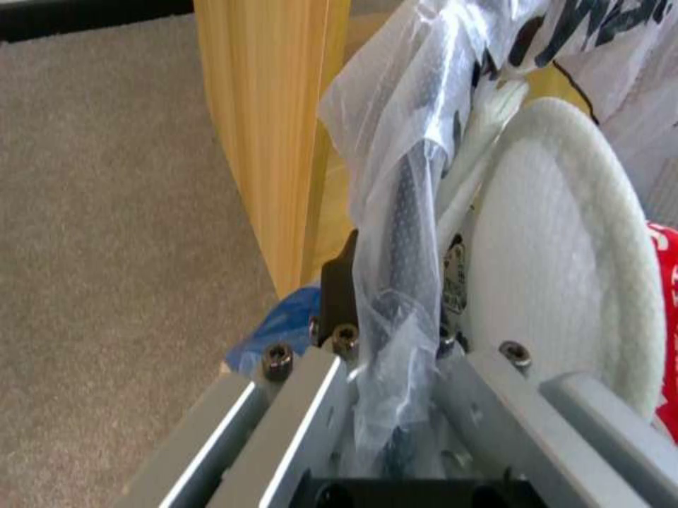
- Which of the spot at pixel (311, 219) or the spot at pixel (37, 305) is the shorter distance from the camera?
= spot at pixel (311, 219)
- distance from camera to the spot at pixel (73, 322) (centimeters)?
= 45.0
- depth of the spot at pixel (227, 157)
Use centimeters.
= 60.4
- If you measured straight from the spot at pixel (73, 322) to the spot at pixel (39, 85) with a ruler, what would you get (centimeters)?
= 39.7
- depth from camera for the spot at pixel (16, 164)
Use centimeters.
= 54.2
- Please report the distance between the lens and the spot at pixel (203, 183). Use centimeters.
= 58.3
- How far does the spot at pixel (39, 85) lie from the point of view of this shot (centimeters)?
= 62.2
